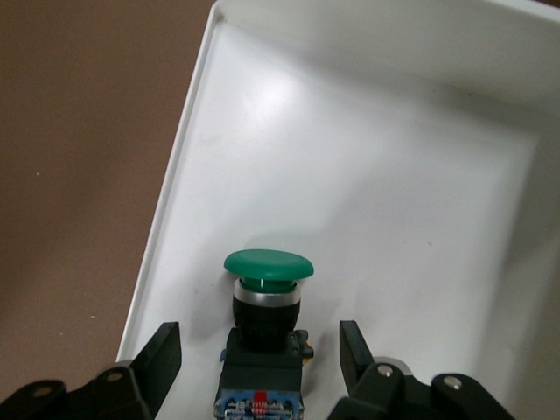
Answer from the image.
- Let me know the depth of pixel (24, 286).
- 9.5 in
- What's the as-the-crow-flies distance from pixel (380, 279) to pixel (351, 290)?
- 0.6 in
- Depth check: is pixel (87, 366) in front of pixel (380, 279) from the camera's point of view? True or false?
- false
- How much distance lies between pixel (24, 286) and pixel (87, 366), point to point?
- 2.9 in
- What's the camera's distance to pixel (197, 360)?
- 6.5 in
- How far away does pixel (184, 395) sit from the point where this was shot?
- 6.5 in
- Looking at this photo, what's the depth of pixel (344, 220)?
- 6.6 in
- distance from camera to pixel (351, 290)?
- 6.7 in
